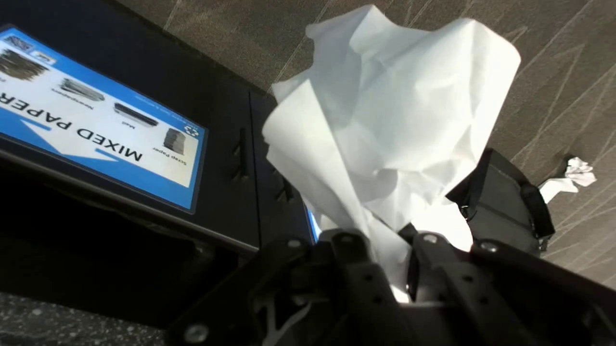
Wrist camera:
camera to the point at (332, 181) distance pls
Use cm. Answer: 12.8 centimetres
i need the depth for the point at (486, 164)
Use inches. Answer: 48.3 inches
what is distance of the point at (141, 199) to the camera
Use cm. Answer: 38.1 centimetres
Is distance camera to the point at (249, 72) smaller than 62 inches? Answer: yep
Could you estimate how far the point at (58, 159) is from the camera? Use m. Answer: 0.352 metres
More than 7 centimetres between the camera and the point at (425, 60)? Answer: yep
